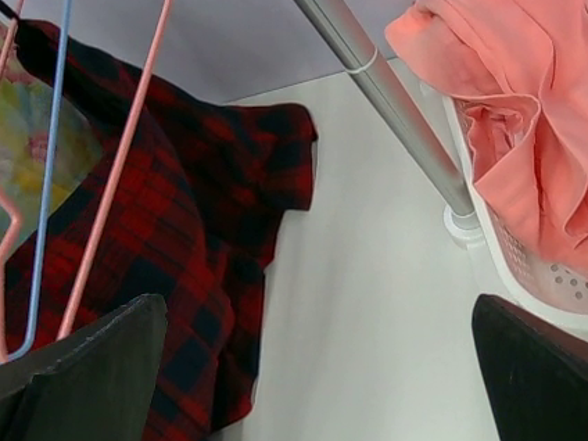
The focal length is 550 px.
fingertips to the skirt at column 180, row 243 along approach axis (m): 0.221
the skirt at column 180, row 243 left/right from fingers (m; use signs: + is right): -0.123
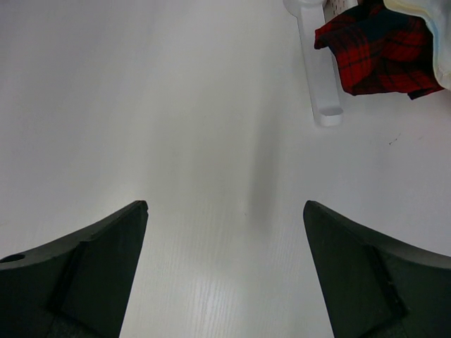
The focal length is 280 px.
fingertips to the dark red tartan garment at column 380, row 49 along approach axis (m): 0.157
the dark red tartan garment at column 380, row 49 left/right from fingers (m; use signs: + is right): +0.137
